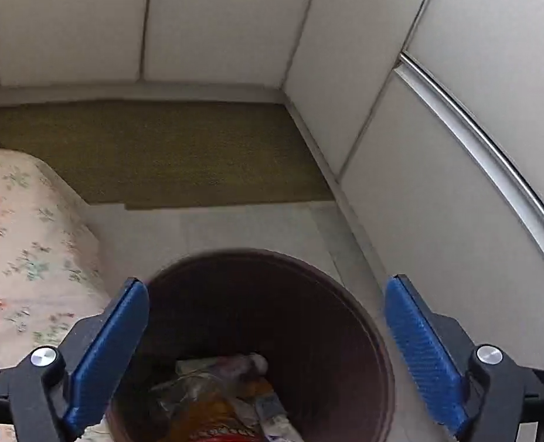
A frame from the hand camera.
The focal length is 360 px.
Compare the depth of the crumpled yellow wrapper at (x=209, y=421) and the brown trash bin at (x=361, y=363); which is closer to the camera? the brown trash bin
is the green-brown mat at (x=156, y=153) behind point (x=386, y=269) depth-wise yes
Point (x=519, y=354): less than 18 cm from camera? no
